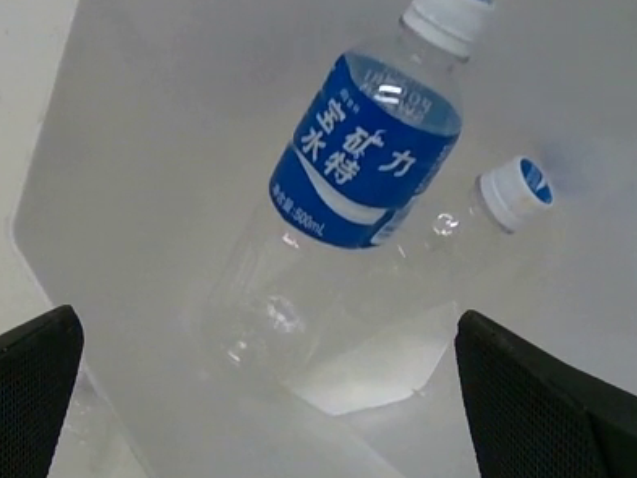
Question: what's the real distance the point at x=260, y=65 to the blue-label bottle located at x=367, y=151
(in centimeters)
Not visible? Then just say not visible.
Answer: roughly 6.1 cm

